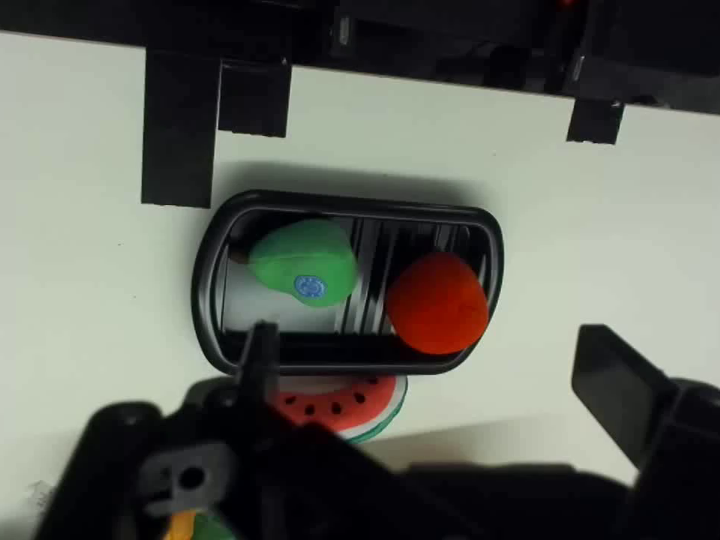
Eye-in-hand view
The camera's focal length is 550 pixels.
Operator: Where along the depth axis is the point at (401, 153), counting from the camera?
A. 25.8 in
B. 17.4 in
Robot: B. 17.4 in
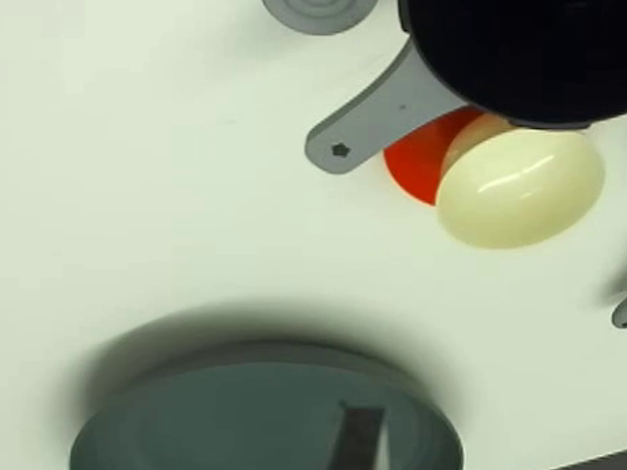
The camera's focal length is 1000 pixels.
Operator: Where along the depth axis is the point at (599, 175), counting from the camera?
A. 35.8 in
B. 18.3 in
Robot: B. 18.3 in
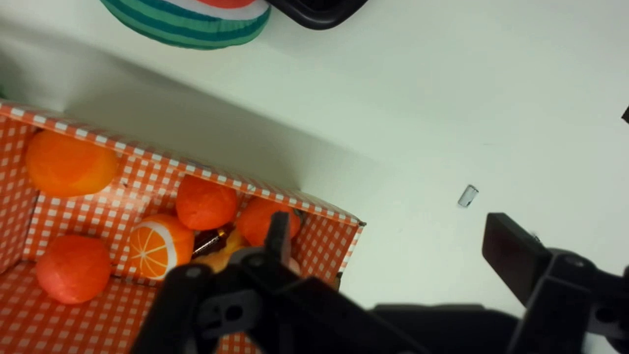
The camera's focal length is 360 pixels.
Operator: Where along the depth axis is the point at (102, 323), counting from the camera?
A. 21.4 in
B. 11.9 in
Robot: B. 11.9 in
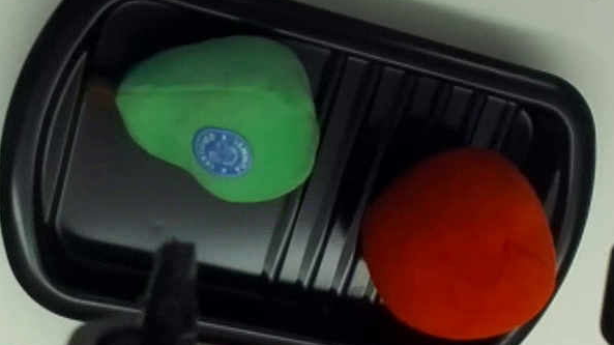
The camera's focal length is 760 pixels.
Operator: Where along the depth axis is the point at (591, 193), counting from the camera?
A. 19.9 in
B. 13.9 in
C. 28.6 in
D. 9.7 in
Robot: B. 13.9 in
